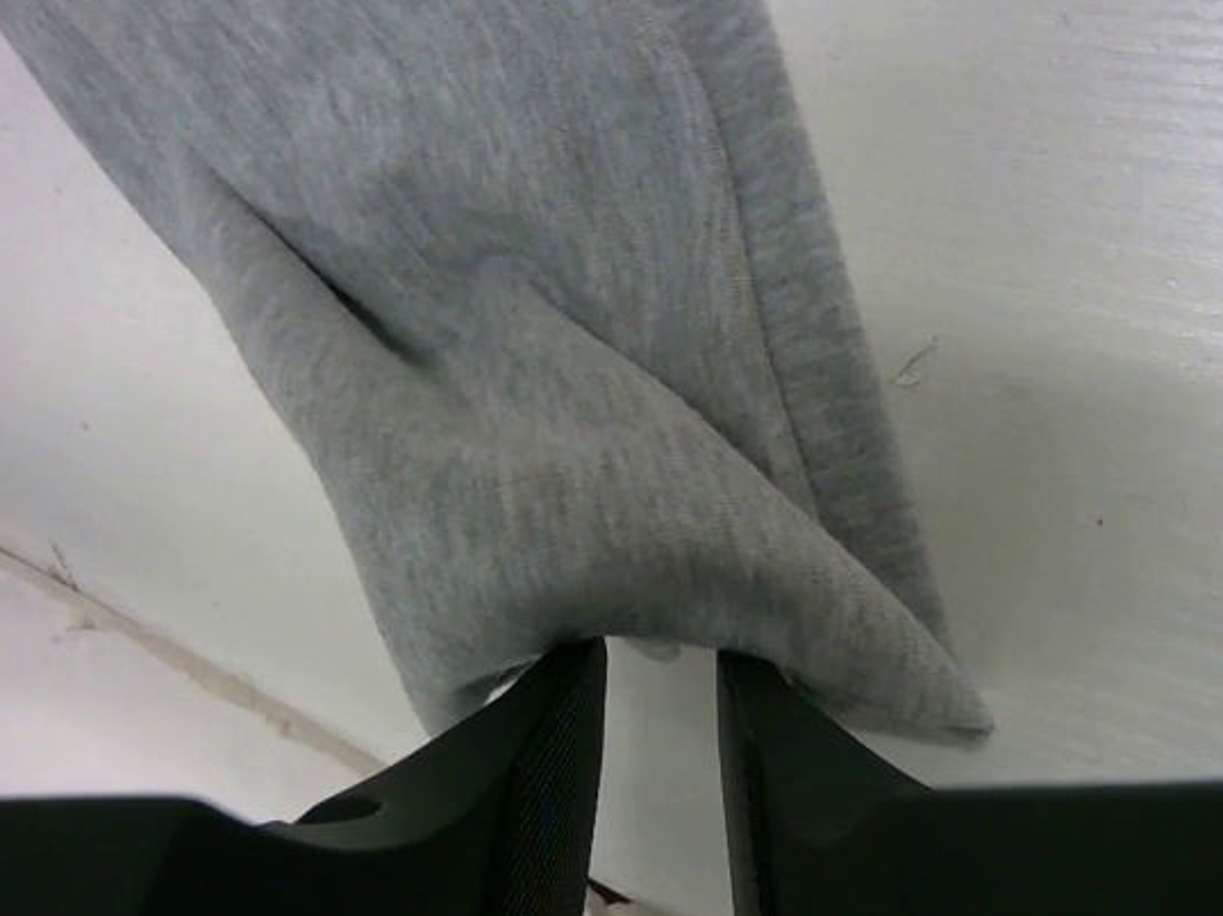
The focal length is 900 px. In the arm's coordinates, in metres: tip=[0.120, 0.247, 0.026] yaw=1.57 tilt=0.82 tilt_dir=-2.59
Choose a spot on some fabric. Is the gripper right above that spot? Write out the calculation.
Fabric: at (498, 217)
Where the gripper would land: (658, 635)
Offset right in the image: about -0.026 m
Offset up in the image: about 0.069 m
Image right, in the arm's axes = (cos(yaw), sin(yaw)) = (cos(1.57), sin(1.57)) = (0.001, 1.000)
Image up, in the arm's axes = (-sin(yaw), cos(yaw)) = (-1.000, 0.001)
Move = offset right * image right + offset up * image up = -0.026 * (0.001, 1.000) + 0.069 * (-1.000, 0.001) = (-0.069, -0.026) m
Target = tip + move = (0.120, 0.247) + (-0.069, -0.026) = (0.051, 0.221) m
Length of the move = sqrt((-0.069)^2 + (-0.026)^2) = 0.074 m
Lined up (within 0.02 m)? 0.074 >= 0.02, so no
